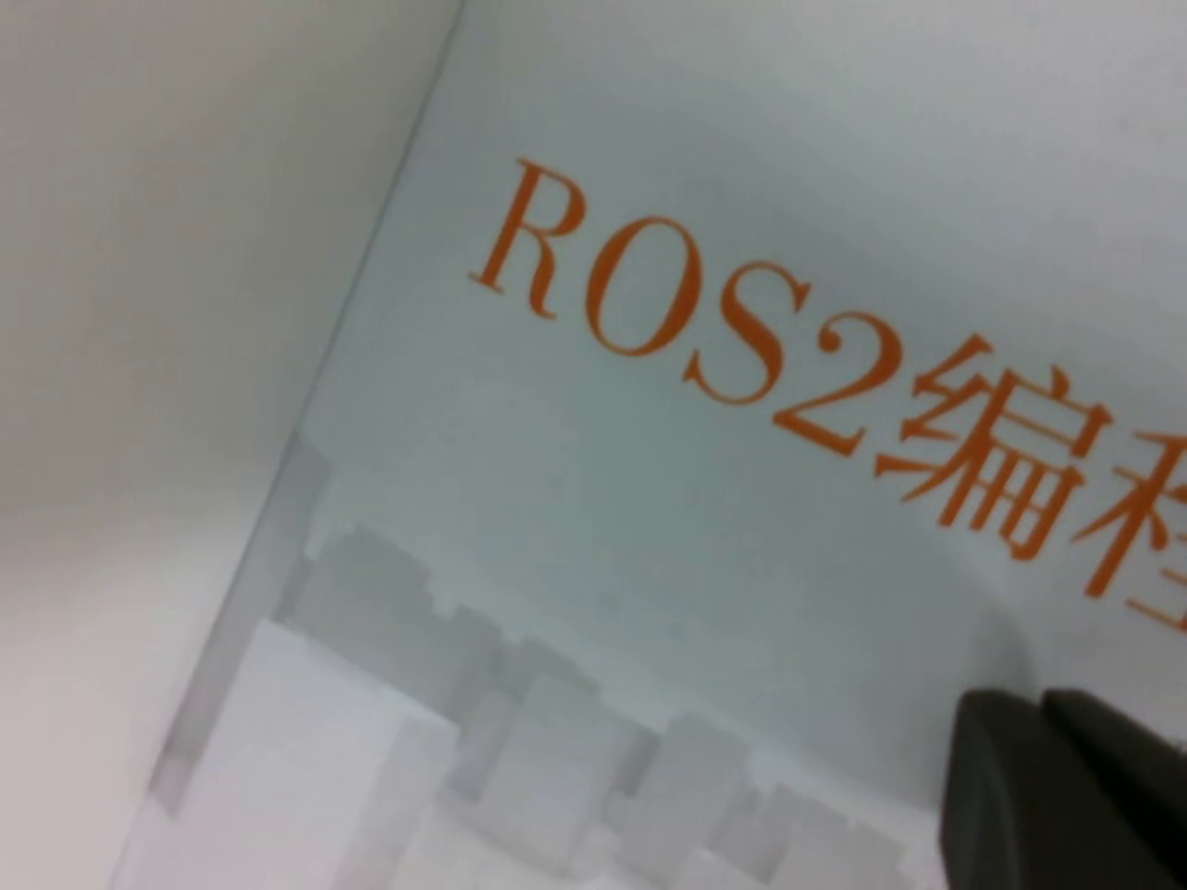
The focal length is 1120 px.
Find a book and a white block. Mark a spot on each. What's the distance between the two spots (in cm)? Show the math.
Book: at (714, 449), depth ≈ 13.3 cm
White block: at (694, 777), depth ≈ 13.4 cm
Gap in the image plane ≈ 3.9 cm
Depth gap = 13.4 − 13.3 = 0.1 cm
Straight-line distance = √(gap in the image plane² + depth gap²) = √(3.9² + 0.1²) = 3.9 cm
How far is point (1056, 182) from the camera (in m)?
0.12
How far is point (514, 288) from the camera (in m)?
0.14
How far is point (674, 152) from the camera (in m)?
0.14
